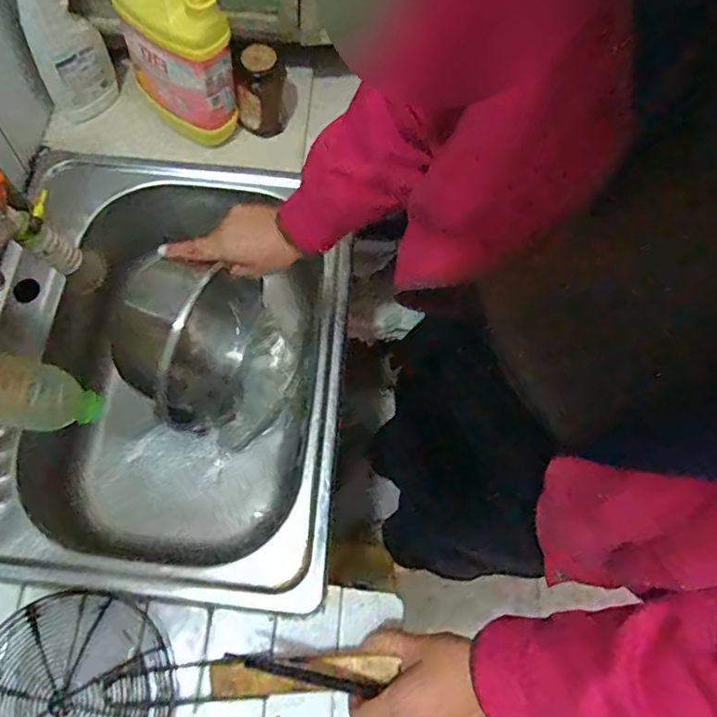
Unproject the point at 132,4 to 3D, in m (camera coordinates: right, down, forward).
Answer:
(-0.248, -0.389, 0.614)

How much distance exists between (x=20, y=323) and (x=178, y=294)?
0.670 feet

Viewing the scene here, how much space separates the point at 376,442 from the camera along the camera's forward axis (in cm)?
137.3

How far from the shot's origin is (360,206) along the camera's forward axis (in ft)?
1.831

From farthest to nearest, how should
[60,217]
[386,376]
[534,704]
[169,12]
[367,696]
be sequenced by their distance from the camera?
[386,376] > [60,217] > [169,12] > [367,696] > [534,704]

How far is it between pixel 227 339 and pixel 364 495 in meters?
0.710

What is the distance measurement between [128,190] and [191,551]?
17.85 inches

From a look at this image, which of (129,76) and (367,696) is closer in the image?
(367,696)

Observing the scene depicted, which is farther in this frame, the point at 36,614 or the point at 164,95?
the point at 164,95

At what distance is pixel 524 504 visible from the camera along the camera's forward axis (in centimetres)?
133.1

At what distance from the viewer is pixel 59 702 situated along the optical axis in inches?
19.98

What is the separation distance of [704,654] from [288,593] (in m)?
0.336

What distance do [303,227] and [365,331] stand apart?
51.7 cm

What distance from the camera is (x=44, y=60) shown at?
0.668 m

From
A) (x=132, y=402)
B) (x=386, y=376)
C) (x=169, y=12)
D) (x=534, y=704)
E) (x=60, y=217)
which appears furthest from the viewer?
(x=386, y=376)

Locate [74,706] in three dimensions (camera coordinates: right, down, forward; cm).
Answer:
(-25.1, 30.5, 51.2)

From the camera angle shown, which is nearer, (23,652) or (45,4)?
(23,652)

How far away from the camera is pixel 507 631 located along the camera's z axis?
0.478m

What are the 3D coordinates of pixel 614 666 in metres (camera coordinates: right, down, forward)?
(0.161, 0.196, 0.406)

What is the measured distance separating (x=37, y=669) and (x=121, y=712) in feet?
0.271

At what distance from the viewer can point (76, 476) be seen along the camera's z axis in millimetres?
708

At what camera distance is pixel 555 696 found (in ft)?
1.374

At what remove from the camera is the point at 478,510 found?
133.9 cm
